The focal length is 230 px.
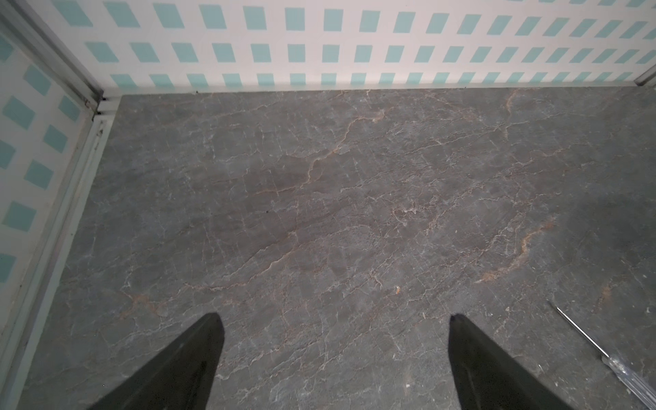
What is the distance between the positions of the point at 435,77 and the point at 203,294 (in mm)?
545

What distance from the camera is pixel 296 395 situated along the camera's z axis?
23.3 cm

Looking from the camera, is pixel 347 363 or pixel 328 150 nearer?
pixel 347 363

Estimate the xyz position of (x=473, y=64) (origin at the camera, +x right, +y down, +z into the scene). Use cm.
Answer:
(28.7, -25.6, 46.8)

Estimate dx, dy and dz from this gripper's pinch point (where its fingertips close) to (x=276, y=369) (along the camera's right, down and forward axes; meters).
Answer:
(-0.058, 0.118, 0.147)

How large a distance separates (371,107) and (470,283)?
300mm

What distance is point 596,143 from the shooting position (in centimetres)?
43.2

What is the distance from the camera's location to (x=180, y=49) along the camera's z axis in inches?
14.49

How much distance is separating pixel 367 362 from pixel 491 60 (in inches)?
21.95

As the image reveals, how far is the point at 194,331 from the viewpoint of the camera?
80 mm

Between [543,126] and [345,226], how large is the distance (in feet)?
1.427

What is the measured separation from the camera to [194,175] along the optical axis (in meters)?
0.326

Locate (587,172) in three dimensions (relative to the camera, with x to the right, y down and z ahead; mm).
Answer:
(446, -42, 399)

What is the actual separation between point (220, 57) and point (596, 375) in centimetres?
66.0

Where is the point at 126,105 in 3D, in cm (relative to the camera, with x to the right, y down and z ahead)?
(-32.7, -13.7, 36.4)

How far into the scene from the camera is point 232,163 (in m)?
0.339

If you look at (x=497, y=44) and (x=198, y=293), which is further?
(x=497, y=44)

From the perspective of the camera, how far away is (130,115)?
0.356 metres

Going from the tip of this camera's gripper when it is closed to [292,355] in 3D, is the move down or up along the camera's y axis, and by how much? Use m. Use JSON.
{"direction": "down", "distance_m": 0.108}

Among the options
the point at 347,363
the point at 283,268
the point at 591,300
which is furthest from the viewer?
the point at 591,300

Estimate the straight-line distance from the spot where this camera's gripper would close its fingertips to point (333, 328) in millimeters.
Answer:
189

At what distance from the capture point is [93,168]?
1.040ft

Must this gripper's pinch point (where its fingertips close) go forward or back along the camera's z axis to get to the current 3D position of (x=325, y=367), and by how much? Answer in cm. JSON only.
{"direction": "forward", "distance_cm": 15.1}

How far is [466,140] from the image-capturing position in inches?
15.80

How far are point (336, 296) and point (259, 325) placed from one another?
92 millimetres

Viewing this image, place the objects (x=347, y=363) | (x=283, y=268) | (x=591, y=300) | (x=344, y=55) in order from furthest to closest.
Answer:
(x=344, y=55), (x=591, y=300), (x=283, y=268), (x=347, y=363)

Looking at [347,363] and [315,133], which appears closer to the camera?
[347,363]
